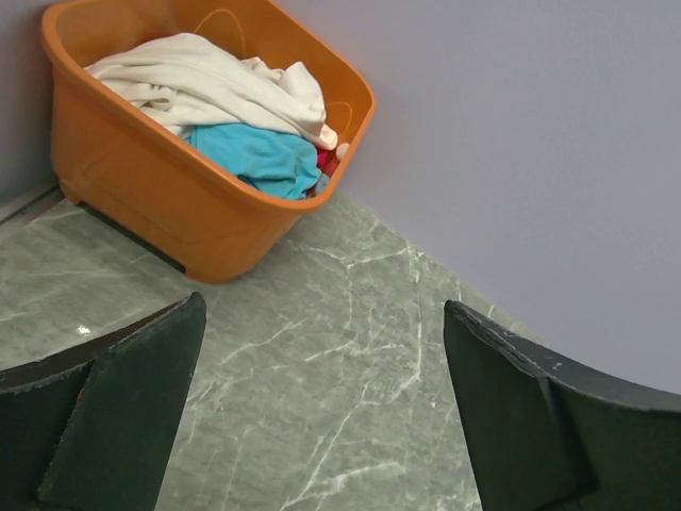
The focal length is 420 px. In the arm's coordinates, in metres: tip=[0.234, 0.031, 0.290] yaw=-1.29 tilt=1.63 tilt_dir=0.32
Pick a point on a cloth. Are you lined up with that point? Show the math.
Cloth: at (183, 80)
Going straight down, the gripper lands at: (129, 485)
Gap right in the image: about -0.094 m, after correcting for the viewing angle (in raw pixels, the point is right of the landing spot)
Gap up in the image: about 0.315 m
Image right, in the arm's axes = (cos(yaw), sin(yaw)) = (cos(-1.29), sin(-1.29)) = (0.277, -0.961)
Image up, in the arm's axes = (-sin(yaw), cos(yaw)) = (0.961, 0.277)
Move = gap right * image right + gap up * image up = -0.094 * (0.277, -0.961) + 0.315 * (0.961, 0.277) = (0.277, 0.178) m
Goal = tip + move = (0.234, 0.031) + (0.277, 0.178) = (0.511, 0.209) m
Length of the move = sqrt(0.277^2 + 0.178^2) = 0.329 m
Lined up (within 0.02 m)? 0.329 >= 0.02, so no
